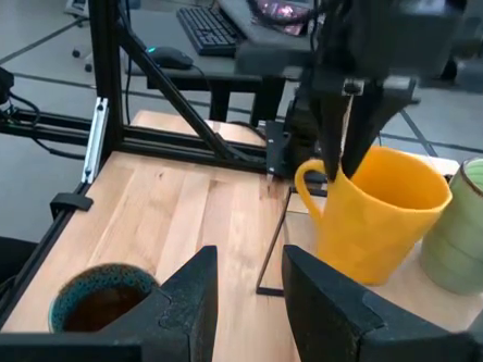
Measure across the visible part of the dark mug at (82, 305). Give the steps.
Physical size ≈ 9.2 cm
Edge pixels: (49, 328), (139, 268)
Size in the image = √((139 − 49)² + (328 − 268)²) = 108 px
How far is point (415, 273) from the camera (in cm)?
34.4
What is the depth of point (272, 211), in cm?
60.9
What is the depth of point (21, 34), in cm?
345.6
